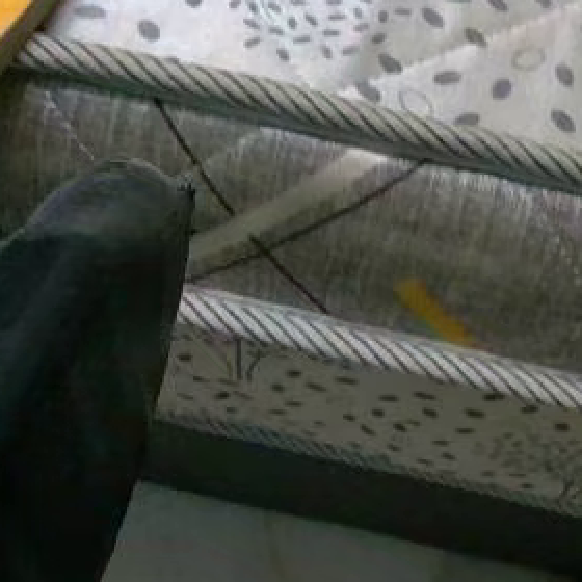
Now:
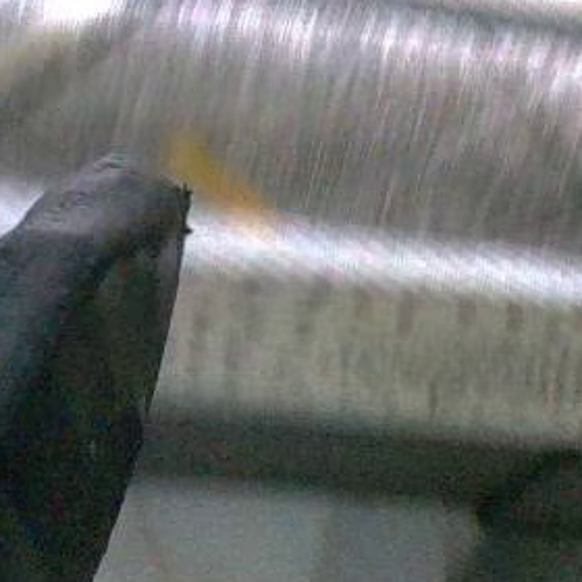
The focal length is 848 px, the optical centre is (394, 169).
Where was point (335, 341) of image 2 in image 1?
[499, 435]
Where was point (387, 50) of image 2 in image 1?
out of view
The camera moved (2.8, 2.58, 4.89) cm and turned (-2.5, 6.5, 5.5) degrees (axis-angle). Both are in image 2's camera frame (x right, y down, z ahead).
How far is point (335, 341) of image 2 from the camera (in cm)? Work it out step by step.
Match in image 1: (499, 435)
Lens distortion: small
With the camera's turn undone = (499, 435) rotated by (2.5, -6.5, -5.5) degrees = (424, 386)
Disparity in x = 424 - 335 = 89 px
Pixels from centre = 424 - 394 = 30 px
Depth = (focal length × move right - pixels from centre × move ahead) / disparity = (848 × 2.8 - 30 × 4.89) / 89 = (2374.4 - 146.7) / 89 = 2227.7 / 89 = 25.0 cm
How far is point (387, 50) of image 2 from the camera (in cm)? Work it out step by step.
Match in image 1: out of view, so can't triangulate
Depth by eye ≈ 18.0 cm
